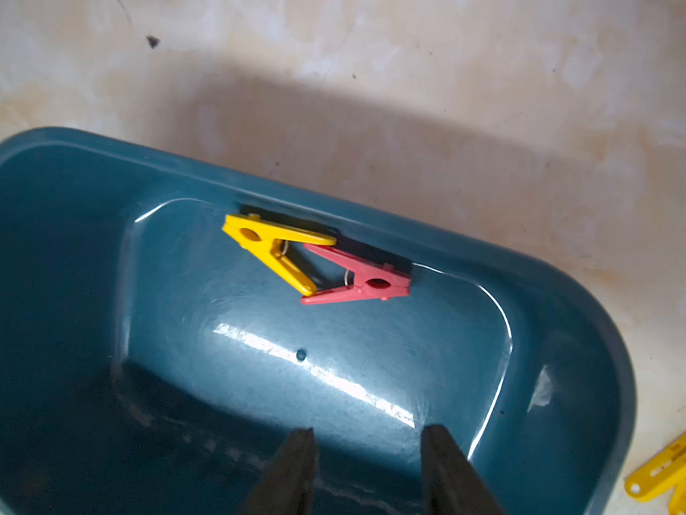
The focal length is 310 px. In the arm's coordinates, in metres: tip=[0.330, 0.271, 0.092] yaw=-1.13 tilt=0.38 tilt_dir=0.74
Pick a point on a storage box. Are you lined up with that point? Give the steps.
Storage box: pixel (60, 145)
Going straight down, the gripper lands at: (380, 359)
Error right in the image ~ -0.107 m
Error up in the image ~ 0.090 m
Image right, in the arm's axes = (cos(yaw), sin(yaw)) = (cos(-1.13), sin(-1.13)) = (0.427, -0.904)
Image up, in the arm's axes = (-sin(yaw), cos(yaw)) = (0.904, 0.427)
Move = error right * image right + error up * image up = -0.107 * (0.427, -0.904) + 0.090 * (0.904, 0.427) = (0.036, 0.135) m
Goal = tip + move = (0.330, 0.271) + (0.036, 0.135) = (0.366, 0.406) m
Distance to move = sqrt(0.036**2 + 0.135**2) = 0.140 m
Lined up (within 0.02 m)? 0.140 >= 0.02, so no
